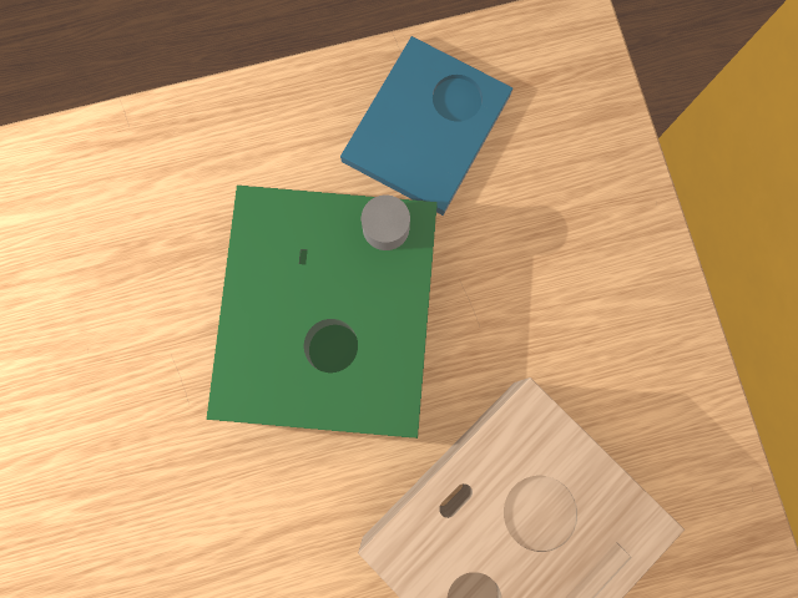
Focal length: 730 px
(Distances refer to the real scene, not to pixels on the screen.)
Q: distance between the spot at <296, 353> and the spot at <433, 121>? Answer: ~0.20 meters
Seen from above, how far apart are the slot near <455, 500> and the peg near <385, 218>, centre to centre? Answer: ~0.18 meters
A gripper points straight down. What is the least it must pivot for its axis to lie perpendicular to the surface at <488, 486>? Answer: ~0°
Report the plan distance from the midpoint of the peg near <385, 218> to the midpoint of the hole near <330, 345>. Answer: ~0.09 meters
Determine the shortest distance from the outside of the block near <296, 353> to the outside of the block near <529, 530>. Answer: ~0.02 meters
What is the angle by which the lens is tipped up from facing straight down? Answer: ~10°
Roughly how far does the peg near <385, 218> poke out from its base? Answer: ~0.02 meters
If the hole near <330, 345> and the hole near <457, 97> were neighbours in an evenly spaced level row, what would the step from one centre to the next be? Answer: ~0.21 meters
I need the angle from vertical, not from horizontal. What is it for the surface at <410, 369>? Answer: ~90°
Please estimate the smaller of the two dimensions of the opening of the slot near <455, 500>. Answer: ~0.01 meters
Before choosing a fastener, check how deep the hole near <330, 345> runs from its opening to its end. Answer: ~0.03 meters
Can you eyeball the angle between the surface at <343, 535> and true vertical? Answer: ~90°
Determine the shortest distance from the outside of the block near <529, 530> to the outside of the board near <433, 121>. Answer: ~0.13 meters
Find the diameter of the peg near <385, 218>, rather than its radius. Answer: ~0.03 meters
